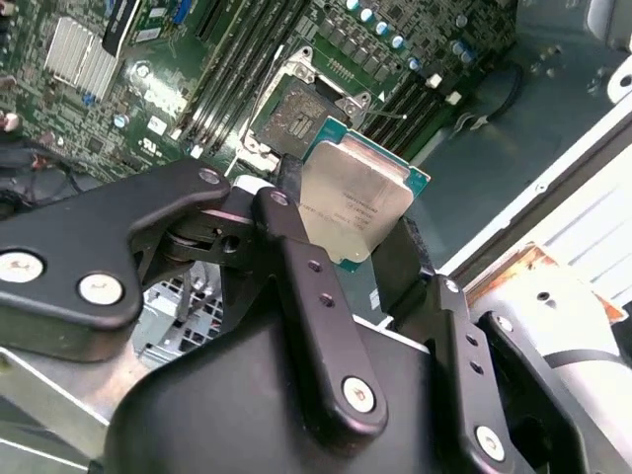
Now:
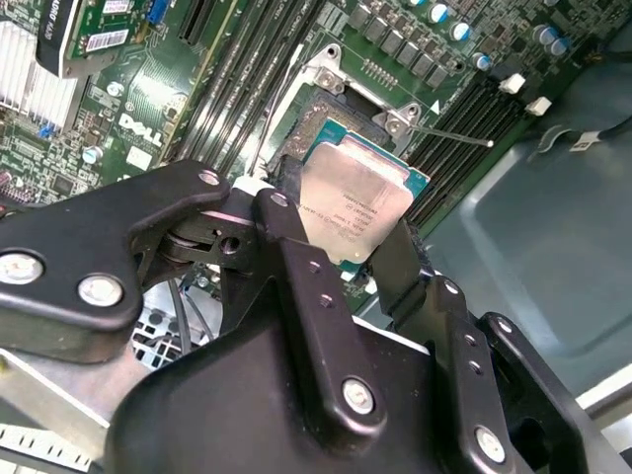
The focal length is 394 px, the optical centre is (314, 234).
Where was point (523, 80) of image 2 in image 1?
[441, 78]
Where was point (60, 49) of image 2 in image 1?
[120, 40]
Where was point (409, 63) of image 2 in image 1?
[361, 63]
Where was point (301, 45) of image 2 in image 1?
[282, 46]
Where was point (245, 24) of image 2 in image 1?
[243, 28]
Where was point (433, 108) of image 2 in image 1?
[380, 96]
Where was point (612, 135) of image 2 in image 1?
[495, 117]
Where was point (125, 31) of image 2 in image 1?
[159, 29]
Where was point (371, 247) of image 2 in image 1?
moved
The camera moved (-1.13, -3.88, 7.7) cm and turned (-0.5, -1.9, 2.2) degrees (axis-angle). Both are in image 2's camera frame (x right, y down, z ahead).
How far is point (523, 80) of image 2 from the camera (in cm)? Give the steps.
Match in image 1: (441, 78)
Lens distortion: small
With the camera's turn undone = (441, 78) rotated by (0.5, 1.9, -2.2) degrees = (450, 67)
Disparity in x = 450 − 523 = -73 px
Pixels from centre = 450 − 314 = 136 px
Depth = (focal length × move right − pixels from centre × move ahead) / disparity = (394 × (-1.13) − 136 × 7.7) / (-73) = (-445.22 − 1047.2) / (-73) = -1492.42 / (-73) = 20.4 cm
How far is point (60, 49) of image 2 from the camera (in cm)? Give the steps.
Match in image 1: (120, 40)
Lens distortion: small
With the camera's turn undone = (120, 40) rotated by (0.5, 1.9, -2.2) degrees = (128, 46)
Disparity in x = 128 − 60 = 68 px
Pixels from centre = 128 − 314 = -186 px
Depth = (focal length × move right − pixels from centre × move ahead) / disparity = (394 × (-1.13) − (-186) × 7.7) / 68 = (-445.22 − (-1432.2)) / 68 = 986.98 / 68 = 14.5 cm
